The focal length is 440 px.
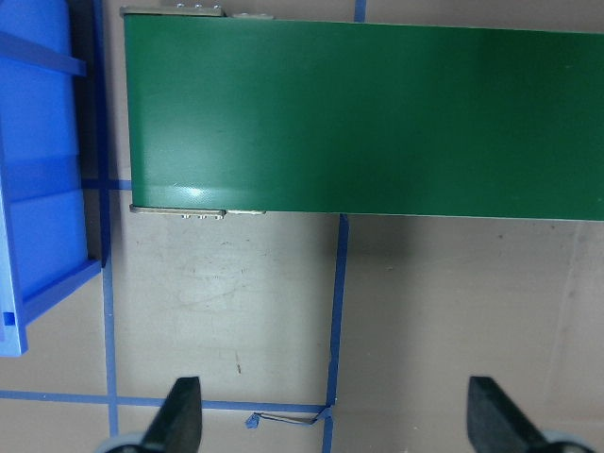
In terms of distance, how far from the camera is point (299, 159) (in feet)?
1.181

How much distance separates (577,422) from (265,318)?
1.219 ft

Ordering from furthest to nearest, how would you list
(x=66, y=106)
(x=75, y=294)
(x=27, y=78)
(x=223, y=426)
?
(x=223, y=426) > (x=75, y=294) > (x=66, y=106) > (x=27, y=78)

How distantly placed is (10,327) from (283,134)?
248 millimetres

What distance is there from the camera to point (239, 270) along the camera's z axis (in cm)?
45.1

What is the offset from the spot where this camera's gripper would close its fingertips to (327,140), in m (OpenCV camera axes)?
(0.007, -0.130, 0.197)

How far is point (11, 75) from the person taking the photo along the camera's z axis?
311 millimetres

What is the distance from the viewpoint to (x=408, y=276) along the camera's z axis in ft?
1.490

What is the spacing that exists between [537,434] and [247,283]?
0.363 metres

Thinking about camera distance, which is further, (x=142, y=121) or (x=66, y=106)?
(x=66, y=106)

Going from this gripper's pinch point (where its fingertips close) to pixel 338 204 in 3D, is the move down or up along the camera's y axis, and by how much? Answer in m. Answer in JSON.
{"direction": "up", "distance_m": 0.078}

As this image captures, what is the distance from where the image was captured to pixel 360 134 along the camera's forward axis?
35.7cm

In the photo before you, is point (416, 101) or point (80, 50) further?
point (80, 50)

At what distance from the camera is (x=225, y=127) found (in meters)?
0.355

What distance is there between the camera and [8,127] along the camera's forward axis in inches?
12.19

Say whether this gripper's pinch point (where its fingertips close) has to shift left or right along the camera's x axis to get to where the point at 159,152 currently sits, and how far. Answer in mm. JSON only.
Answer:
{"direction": "left", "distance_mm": 131}

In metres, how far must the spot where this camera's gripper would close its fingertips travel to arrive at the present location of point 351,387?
0.343

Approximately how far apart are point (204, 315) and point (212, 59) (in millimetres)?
256

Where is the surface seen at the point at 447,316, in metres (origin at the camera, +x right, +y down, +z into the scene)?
(0.152, 0.094, 0.464)

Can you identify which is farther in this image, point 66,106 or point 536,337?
point 536,337

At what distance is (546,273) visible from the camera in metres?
0.455

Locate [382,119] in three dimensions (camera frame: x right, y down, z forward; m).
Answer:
(0.063, -0.088, 0.355)

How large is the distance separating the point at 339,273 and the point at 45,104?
11.98 inches

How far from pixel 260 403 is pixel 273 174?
0.880ft

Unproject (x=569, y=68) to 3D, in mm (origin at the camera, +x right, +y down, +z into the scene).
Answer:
(212, -128, 349)

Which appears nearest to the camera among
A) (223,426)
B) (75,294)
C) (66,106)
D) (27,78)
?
(27,78)

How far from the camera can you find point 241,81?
34.8 cm
